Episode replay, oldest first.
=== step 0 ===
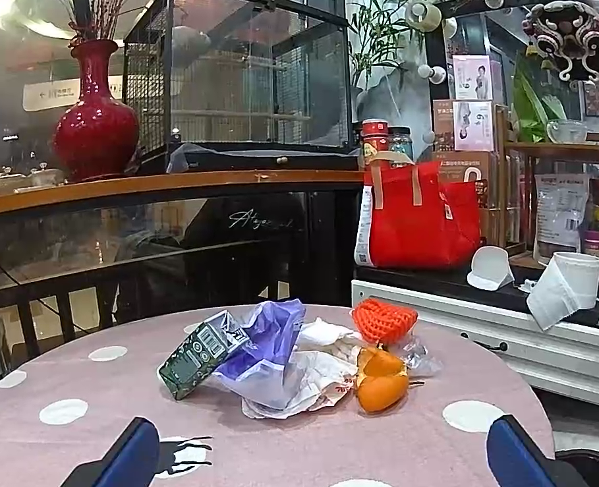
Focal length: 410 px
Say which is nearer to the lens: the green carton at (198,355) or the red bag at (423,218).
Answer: That's the green carton.
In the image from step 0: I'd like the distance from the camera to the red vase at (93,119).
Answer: Maybe 87.7 cm.
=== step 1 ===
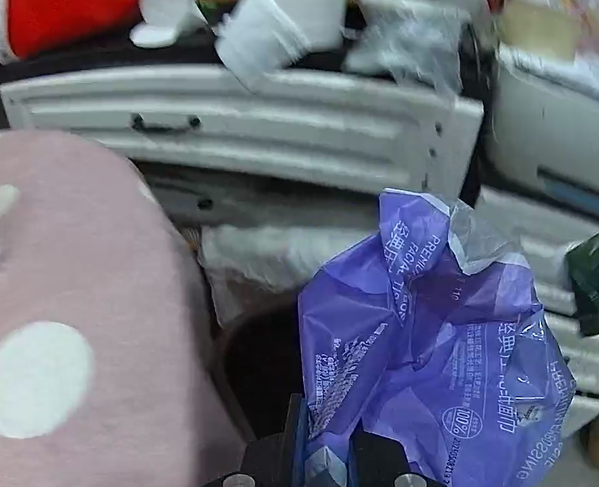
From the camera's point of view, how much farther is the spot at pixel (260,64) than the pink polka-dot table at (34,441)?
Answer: Close to 29.5 cm.
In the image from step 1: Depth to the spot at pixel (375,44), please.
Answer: I'd estimate 37.9 cm.
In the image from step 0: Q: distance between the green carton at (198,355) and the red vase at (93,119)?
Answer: Looks like 74.2 cm.
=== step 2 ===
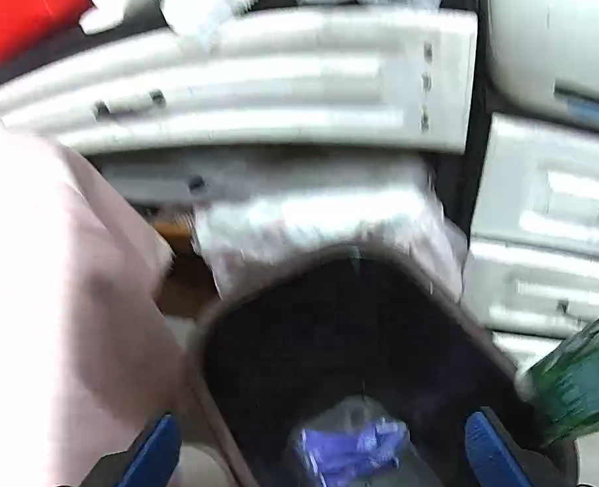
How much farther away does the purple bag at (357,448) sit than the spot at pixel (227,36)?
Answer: Around 6.3 cm deeper.
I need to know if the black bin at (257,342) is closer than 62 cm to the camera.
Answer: Yes.
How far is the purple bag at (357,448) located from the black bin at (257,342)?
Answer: Somewhere around 19.4 cm.
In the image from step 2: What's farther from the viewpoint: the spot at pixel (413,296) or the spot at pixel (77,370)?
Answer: The more distant is the spot at pixel (413,296).
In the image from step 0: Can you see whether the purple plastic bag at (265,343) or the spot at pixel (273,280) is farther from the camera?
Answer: That's the spot at pixel (273,280).
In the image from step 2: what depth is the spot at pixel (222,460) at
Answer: 23.0 cm or so.
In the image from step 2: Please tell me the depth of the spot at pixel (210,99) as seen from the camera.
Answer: 44.1 cm or so.
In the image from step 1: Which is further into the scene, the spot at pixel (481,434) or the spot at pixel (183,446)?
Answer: Looks like the spot at pixel (183,446).
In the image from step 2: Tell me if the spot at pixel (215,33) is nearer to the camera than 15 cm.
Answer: No.
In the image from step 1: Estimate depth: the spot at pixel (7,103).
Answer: I'd say 57.9 cm.
